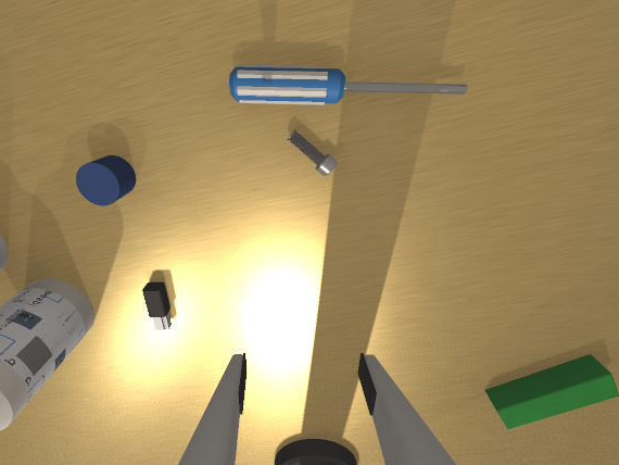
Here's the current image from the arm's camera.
- Left or right: which way must the jaws travel to line up with the plug near x=158, y=304?
- Left.
- How far is the plug near x=158, y=304 in front of your fingers, counting only the gripper's forward direction?
- Roughly 119mm.
- how far ahead of the gripper tips is pixel x=104, y=183 along its axis
- Roughly 107mm.
- Determine the vertical component, in the gripper camera image, of the cylinder near x=105, y=179's offset from the gripper's pointing line.
- 43mm up.
- the bottle near x=0, y=364 or the bolt near x=313, y=153 closer to fingers
- The bolt.
- Describe the move, relative to the hand, that would put the fingertips at the block near x=553, y=391.
- 213mm to the right, 125mm down, 97mm forward.
- What about the screwdriver near x=313, y=85, within 200mm of the jaw tips? (Y/N)
- Y.
- Relative to the gripper's current aim, how far over and up or down is pixel x=104, y=183?
- 117mm to the left, 41mm up.
